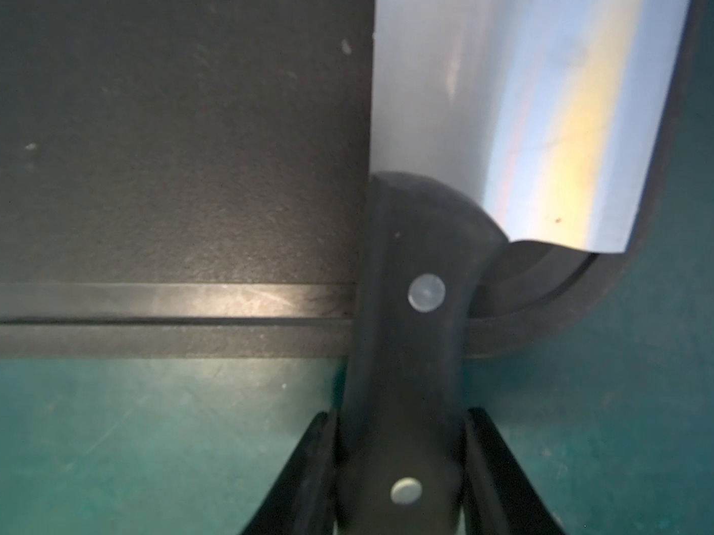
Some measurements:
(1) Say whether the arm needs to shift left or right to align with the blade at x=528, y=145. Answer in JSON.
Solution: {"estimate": "right"}
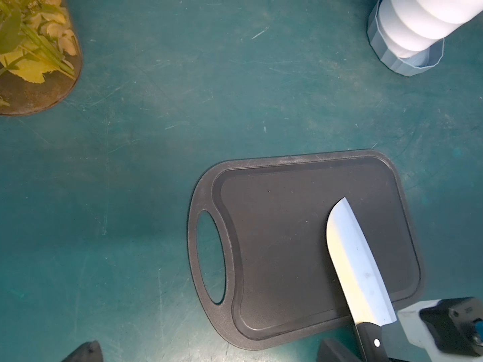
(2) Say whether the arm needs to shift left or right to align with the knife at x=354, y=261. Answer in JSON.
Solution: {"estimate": "right"}
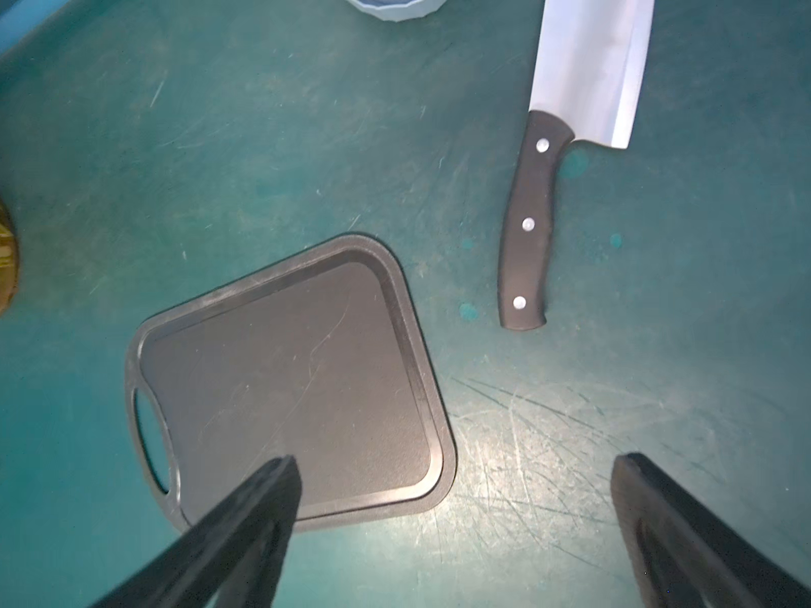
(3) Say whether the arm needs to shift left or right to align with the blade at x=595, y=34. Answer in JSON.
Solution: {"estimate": "right"}
